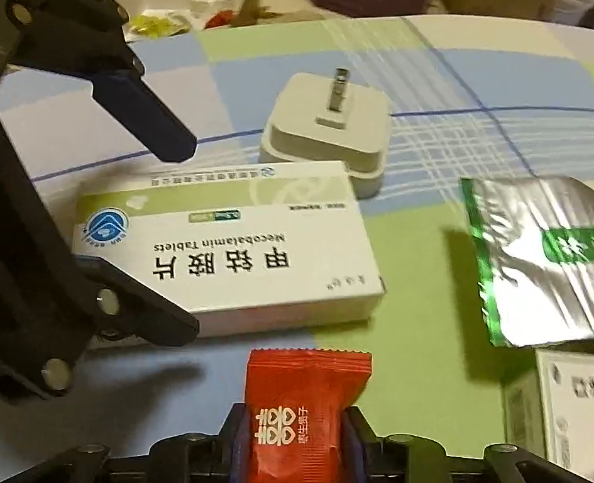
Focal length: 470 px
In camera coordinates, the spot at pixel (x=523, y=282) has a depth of 17.1 cm.
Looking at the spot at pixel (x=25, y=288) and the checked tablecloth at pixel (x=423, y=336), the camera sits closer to the spot at pixel (x=25, y=288).
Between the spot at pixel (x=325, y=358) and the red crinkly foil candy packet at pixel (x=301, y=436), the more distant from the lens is the spot at pixel (x=325, y=358).
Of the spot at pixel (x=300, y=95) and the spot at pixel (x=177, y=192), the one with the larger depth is the spot at pixel (x=300, y=95).
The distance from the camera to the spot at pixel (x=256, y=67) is 28.9 cm.
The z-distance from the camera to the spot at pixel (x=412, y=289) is 20.6 cm.
